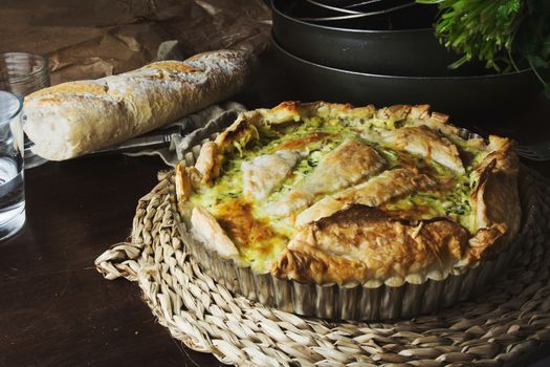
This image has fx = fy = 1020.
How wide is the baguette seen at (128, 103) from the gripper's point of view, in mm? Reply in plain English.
The physical width of the baguette seen at (128, 103) comes out to 62 millimeters.
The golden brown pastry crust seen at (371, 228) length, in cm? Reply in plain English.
Judging from the image, the golden brown pastry crust seen at (371, 228) is about 25.7 centimeters long.
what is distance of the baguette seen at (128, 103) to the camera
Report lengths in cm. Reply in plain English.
The baguette seen at (128, 103) has a depth from the camera of 100.8 centimeters.
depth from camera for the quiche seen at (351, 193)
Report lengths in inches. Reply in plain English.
The camera is separated from the quiche seen at (351, 193) by 31.8 inches.
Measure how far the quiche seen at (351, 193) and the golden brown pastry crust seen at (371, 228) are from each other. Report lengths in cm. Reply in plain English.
The quiche seen at (351, 193) and the golden brown pastry crust seen at (371, 228) are 5.3 centimeters apart.
